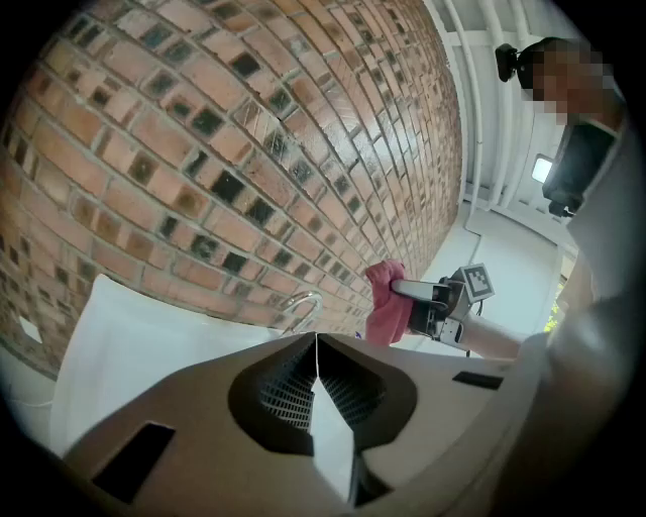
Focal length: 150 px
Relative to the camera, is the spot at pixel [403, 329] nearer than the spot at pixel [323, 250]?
yes
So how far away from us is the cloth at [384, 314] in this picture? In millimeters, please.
260
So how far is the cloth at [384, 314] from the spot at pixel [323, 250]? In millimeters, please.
239
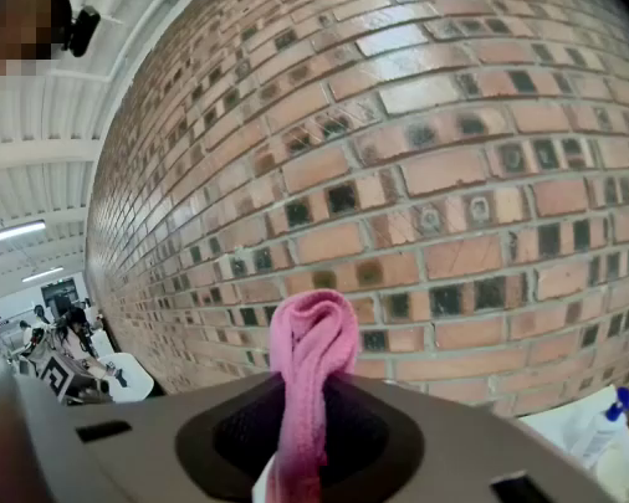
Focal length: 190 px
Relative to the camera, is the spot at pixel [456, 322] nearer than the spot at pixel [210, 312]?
yes
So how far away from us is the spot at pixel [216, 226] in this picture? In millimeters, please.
395
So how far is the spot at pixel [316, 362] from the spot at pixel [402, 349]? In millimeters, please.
247
